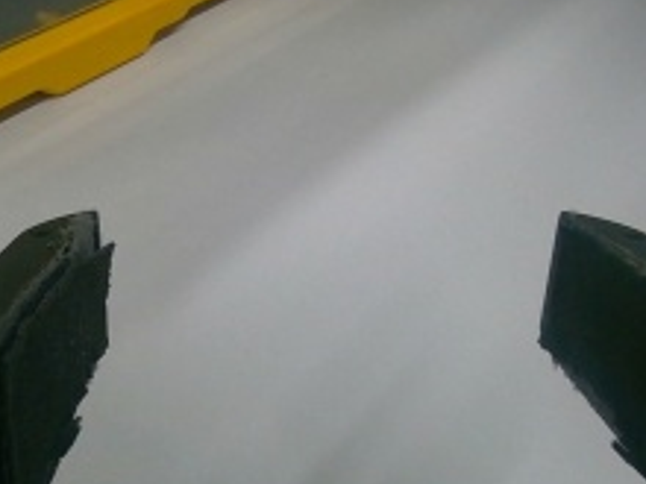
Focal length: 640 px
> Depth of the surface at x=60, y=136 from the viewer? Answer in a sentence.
I'd say 26.3 cm.
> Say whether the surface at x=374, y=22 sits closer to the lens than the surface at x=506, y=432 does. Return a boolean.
false
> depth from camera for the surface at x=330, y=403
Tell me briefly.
Somewhere near 20.0 cm.
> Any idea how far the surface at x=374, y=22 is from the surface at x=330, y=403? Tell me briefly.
Somewhere around 21.7 cm.
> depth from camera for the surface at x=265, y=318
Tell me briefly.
Looks like 21.7 cm.
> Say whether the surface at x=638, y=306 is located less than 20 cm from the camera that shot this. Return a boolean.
true
